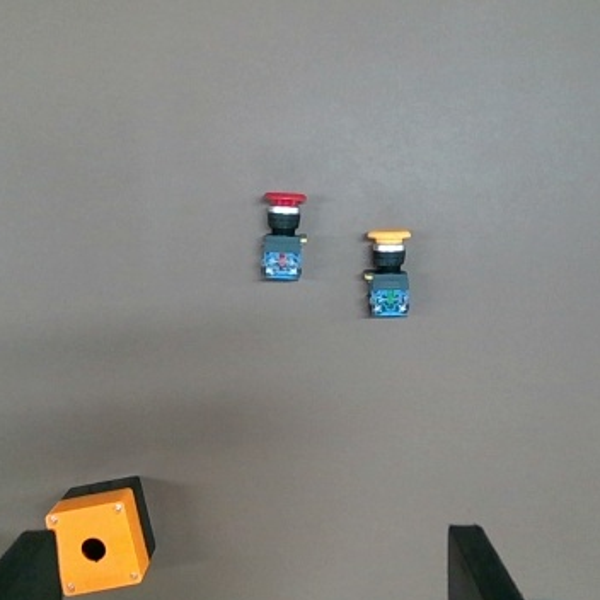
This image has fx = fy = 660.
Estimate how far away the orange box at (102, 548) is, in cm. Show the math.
Actual span ≈ 9.7 cm
Edge pixels: (90, 484), (111, 589)
Span in pixels = √((111 - 90)² + (589 - 484)²) = 107 px
Distance = focal length × actual span / span in pixels = 660 × 9.7 / 107 = 59.8 cm
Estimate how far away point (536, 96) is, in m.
0.595
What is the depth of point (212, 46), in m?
0.590
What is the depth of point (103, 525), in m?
0.581
